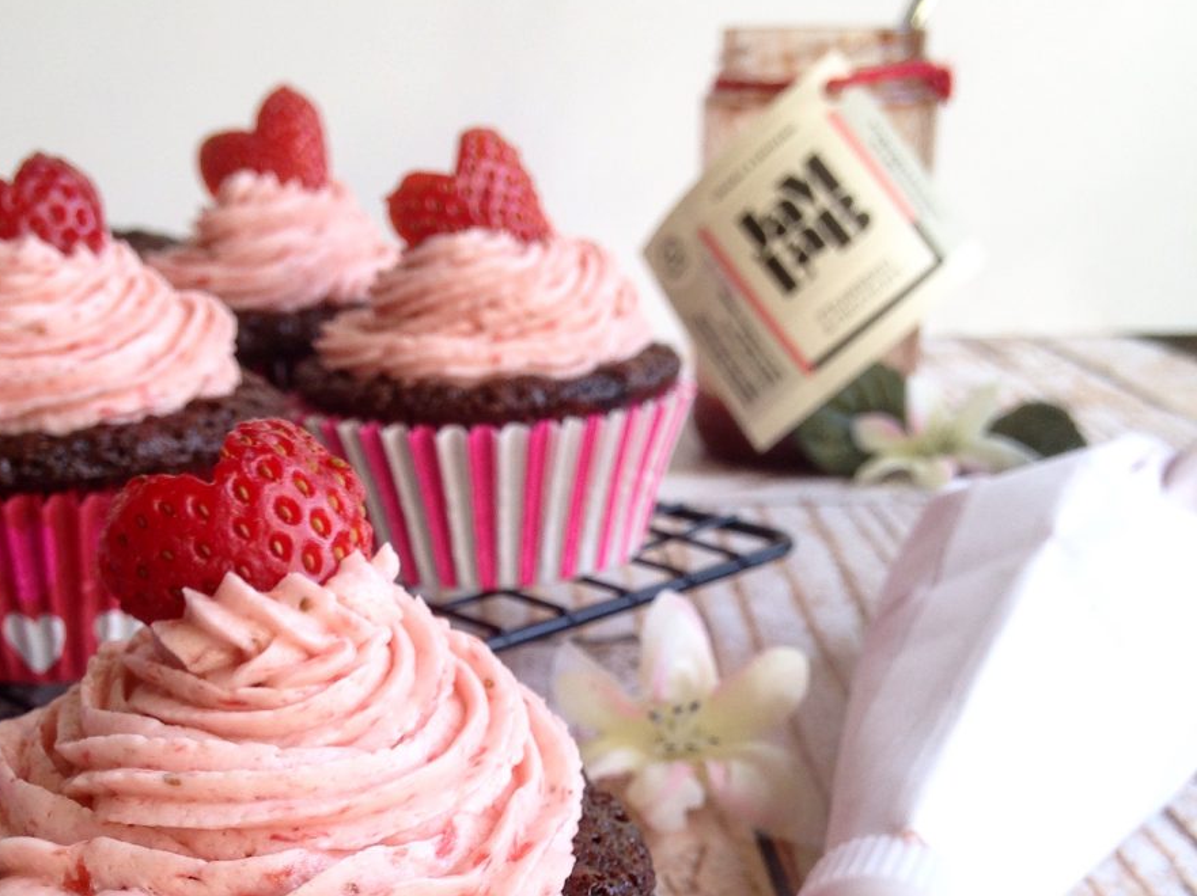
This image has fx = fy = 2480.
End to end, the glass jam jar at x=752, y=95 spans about 9.2 cm.
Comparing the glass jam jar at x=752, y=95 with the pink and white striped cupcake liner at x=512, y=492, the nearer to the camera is the pink and white striped cupcake liner.
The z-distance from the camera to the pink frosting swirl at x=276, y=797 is 27.4 cm.
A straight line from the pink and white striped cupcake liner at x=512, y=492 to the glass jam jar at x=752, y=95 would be 13.4 cm long.
